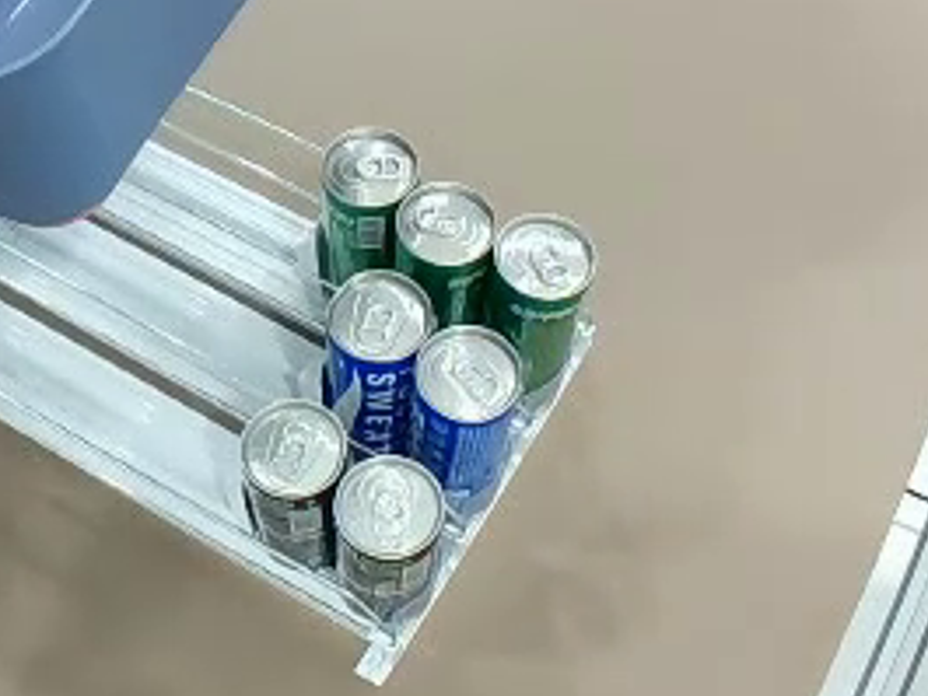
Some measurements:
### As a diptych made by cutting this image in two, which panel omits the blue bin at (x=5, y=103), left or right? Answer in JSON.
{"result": "right"}

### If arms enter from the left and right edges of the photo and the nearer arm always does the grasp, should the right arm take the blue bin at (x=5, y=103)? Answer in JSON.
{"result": "no"}

